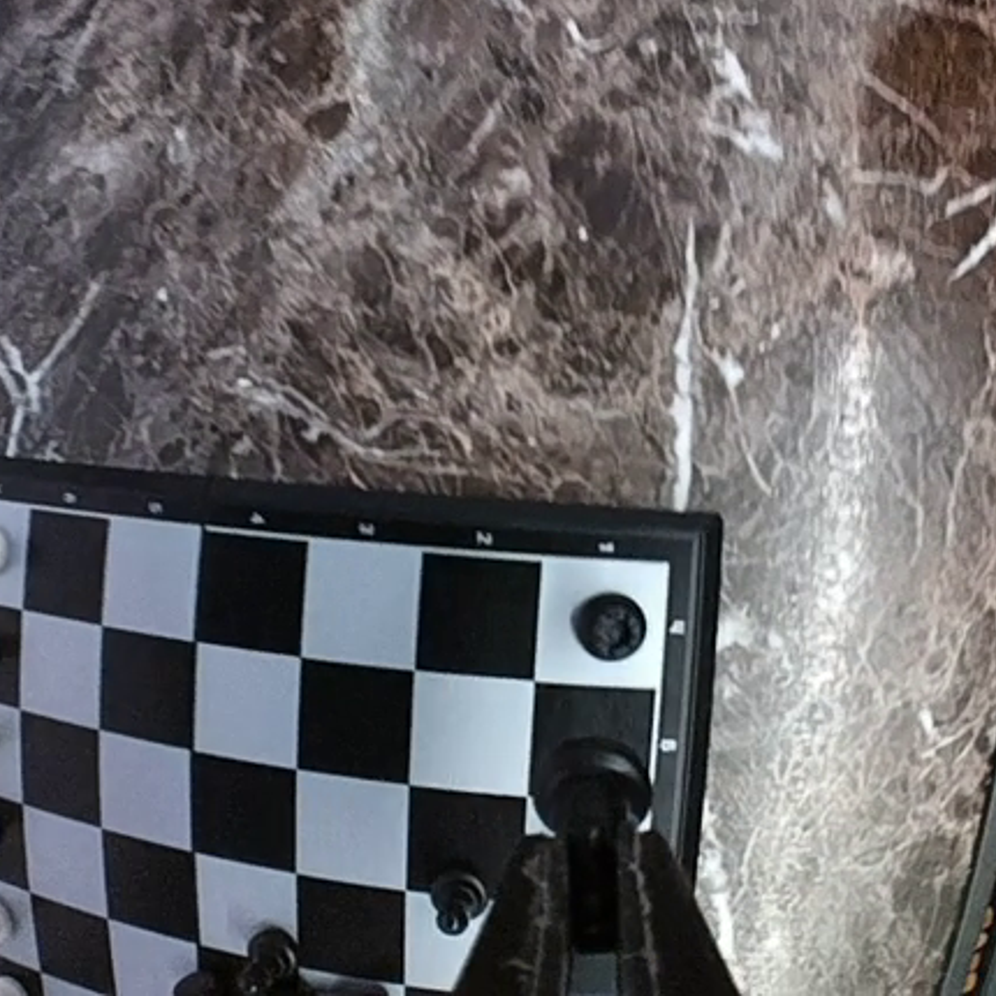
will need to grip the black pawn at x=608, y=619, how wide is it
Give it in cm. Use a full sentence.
The estimated width of the black pawn at x=608, y=619 is 1.8 centimetres.
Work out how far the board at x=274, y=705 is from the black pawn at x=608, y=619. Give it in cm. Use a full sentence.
Taking depth into account, the board at x=274, y=705 and the black pawn at x=608, y=619 are 9.4 centimetres apart.
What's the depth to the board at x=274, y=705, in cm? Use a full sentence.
The z-distance from the camera to the board at x=274, y=705 is 19.7 centimetres.
